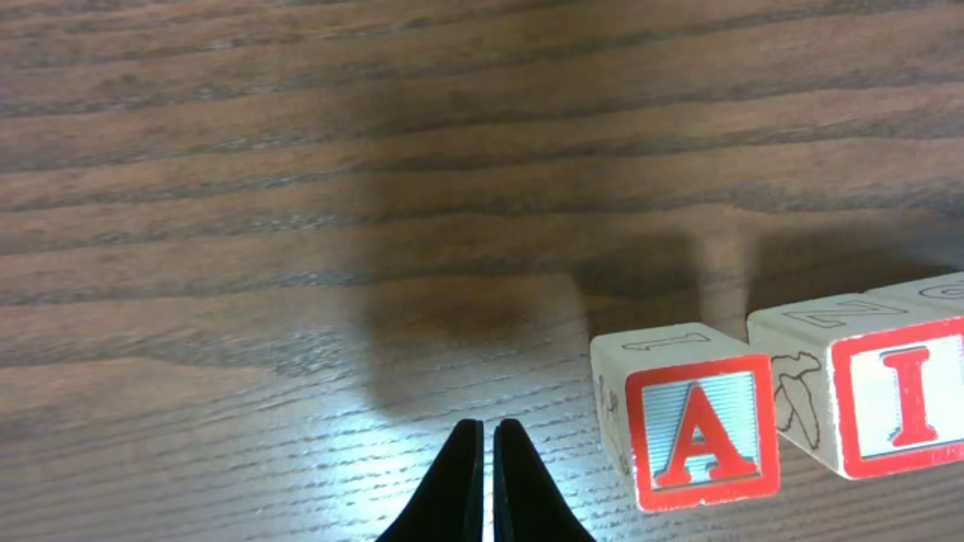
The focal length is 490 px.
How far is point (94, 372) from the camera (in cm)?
12.3
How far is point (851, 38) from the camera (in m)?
0.118
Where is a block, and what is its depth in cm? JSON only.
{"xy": [681, 378], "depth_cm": 9.6}
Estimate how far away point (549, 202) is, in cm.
12.1
